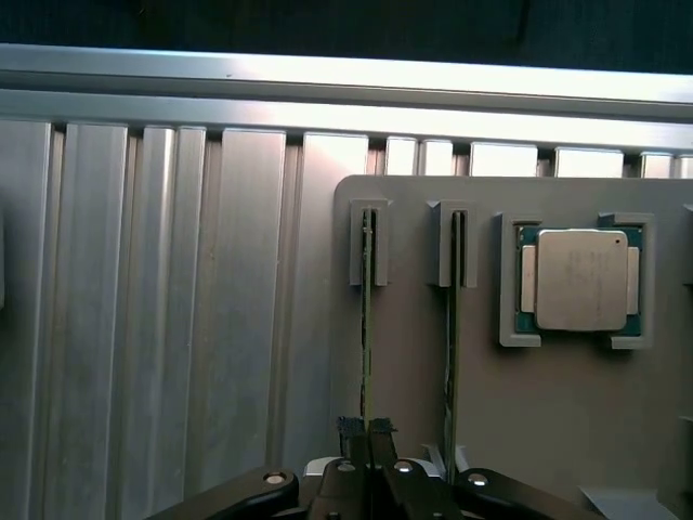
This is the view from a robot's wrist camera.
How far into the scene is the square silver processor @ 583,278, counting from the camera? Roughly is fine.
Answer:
0.18 meters
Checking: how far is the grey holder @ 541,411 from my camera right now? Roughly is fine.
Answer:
0.19 meters
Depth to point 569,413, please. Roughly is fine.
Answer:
0.19 meters
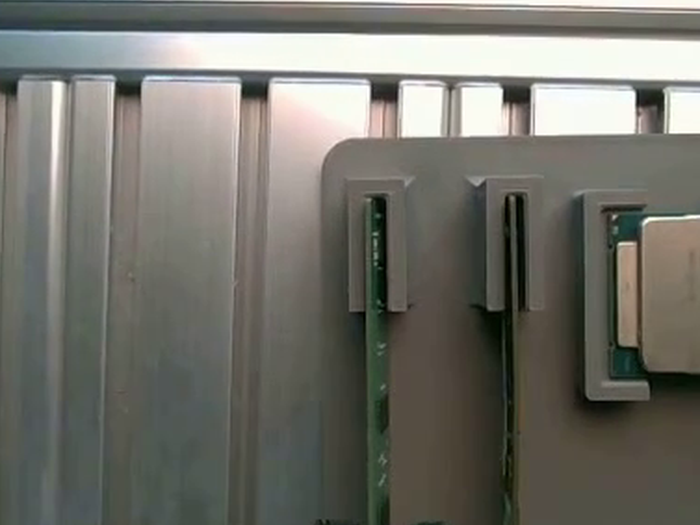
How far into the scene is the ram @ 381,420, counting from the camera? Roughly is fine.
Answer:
0.20 meters
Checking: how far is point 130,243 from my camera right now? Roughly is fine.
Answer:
0.23 meters
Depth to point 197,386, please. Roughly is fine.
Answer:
0.22 meters
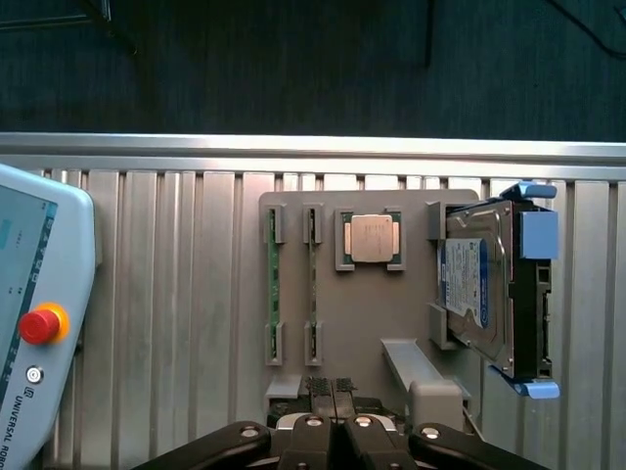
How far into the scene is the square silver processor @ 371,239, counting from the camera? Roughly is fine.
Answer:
0.35 meters
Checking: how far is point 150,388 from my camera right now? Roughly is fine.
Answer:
0.38 meters
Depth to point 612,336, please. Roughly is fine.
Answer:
0.36 meters
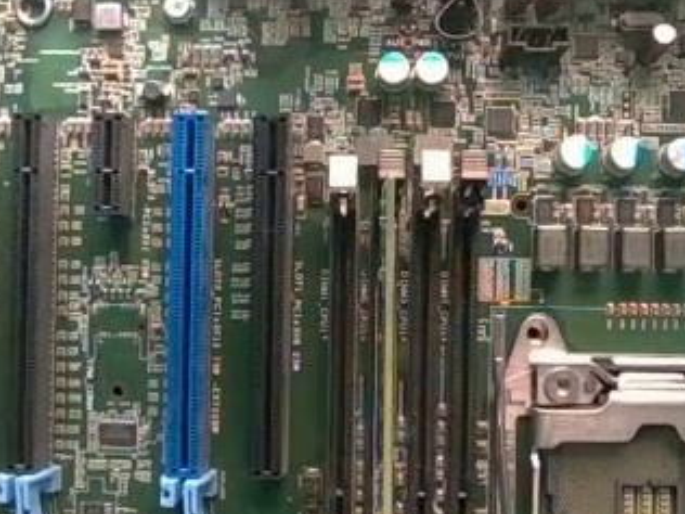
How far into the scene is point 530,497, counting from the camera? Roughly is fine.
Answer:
0.21 meters
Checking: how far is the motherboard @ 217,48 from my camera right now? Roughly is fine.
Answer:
0.22 meters
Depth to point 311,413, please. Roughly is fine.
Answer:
0.22 meters
